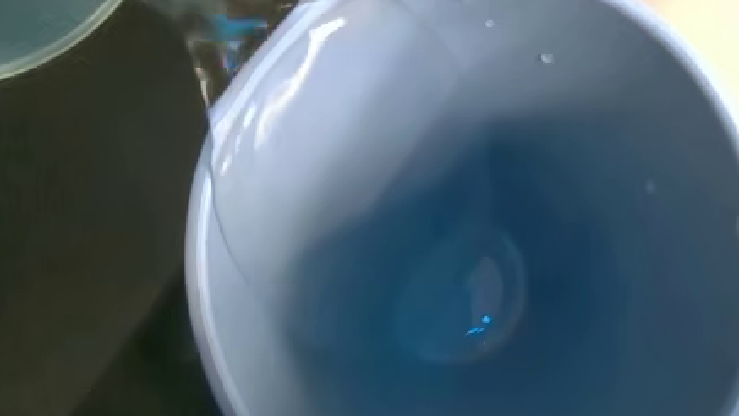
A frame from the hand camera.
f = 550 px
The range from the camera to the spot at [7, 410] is 25.6 cm.
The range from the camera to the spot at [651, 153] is 8.8 cm.
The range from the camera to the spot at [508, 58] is 9.2 cm.
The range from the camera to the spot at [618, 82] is 8.5 cm.
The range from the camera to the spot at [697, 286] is 8.2 cm.
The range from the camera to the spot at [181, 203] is 27.7 cm.
